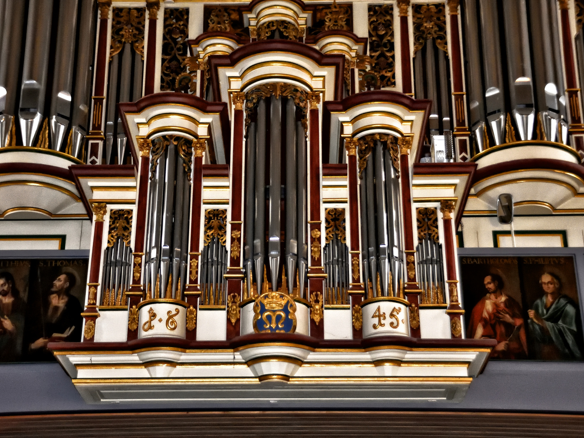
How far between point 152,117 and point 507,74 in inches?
179

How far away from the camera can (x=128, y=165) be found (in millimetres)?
11220

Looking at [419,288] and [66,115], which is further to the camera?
[66,115]

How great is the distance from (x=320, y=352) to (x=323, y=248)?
3.79ft

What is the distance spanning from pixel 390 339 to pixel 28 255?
4.73 metres

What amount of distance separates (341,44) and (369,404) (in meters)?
4.92

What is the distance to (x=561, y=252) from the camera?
11776 mm

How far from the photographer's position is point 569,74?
1320 cm

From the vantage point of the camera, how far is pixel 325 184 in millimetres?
10982

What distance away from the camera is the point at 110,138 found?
41.8 ft

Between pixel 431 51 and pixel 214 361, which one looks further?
pixel 431 51

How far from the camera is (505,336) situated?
37.2ft

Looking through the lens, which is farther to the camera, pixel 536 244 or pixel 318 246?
pixel 536 244

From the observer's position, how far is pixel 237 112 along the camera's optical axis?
10939 millimetres

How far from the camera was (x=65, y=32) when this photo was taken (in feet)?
42.5

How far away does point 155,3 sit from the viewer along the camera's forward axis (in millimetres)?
13836

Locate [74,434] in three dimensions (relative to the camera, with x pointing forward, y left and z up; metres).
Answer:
(10.50, 2.26, -2.25)

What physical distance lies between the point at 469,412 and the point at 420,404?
51 cm

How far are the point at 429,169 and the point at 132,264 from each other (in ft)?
11.2

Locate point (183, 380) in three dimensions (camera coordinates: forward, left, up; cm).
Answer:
(993, 106, -159)

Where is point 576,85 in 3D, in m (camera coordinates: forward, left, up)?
(13.08, -3.66, 1.72)
